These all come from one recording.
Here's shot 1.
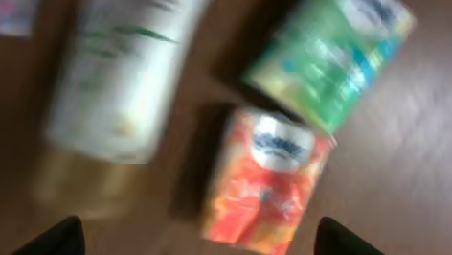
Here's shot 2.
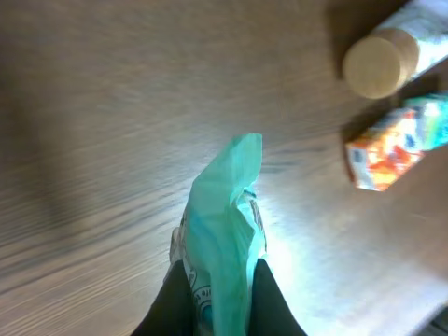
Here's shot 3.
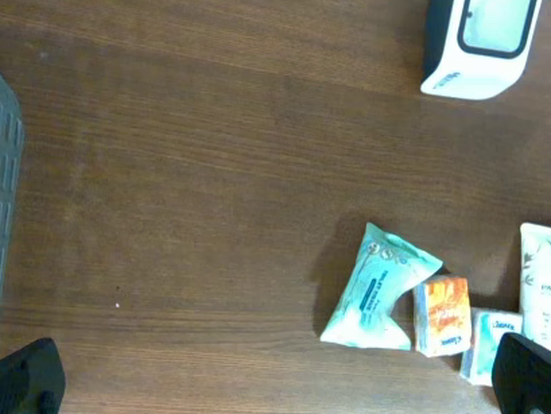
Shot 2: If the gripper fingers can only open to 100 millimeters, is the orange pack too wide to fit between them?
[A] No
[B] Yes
A
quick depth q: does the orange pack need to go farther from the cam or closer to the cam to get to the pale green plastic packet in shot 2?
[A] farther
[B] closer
B
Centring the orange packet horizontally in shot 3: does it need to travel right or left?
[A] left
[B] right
A
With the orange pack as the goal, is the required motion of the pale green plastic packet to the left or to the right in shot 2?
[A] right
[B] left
A
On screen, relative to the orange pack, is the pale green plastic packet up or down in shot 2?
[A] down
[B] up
A
